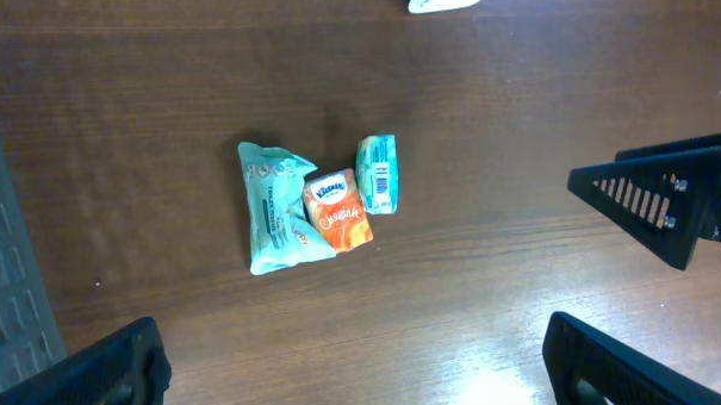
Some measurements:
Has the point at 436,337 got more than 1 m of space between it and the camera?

no

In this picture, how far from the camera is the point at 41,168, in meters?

Its depth is about 0.345 m.

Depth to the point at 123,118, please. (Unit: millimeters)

That's 359 mm.

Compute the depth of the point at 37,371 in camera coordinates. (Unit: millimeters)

306 mm or so.

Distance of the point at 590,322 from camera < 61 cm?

yes

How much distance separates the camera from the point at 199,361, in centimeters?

I'd say 38.2 cm.

